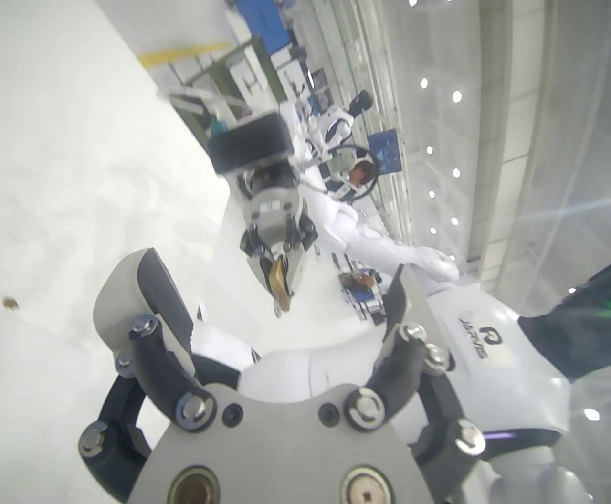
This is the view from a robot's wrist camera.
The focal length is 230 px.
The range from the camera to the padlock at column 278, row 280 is 21.5 cm.
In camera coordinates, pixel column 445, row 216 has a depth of 545.7 cm.
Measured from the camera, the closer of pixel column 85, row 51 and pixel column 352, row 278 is pixel column 85, row 51.
